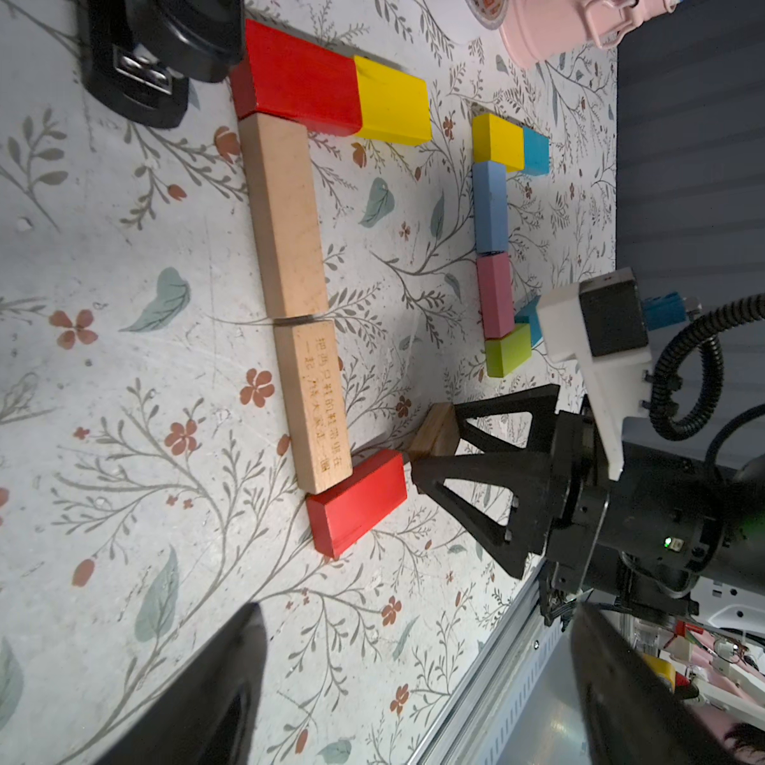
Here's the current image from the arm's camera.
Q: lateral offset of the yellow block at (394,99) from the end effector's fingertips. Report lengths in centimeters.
left by 1
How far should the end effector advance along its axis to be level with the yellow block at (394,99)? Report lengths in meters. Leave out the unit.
0.20
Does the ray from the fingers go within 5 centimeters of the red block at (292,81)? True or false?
False.
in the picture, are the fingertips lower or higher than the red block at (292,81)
Lower.
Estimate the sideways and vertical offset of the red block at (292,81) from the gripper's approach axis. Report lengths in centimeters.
left by 5, up by 11
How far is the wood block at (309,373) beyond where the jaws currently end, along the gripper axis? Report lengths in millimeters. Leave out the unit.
112
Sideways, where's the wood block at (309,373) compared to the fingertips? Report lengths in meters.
left by 0.05
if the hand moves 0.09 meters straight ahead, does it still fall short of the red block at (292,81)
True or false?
True.
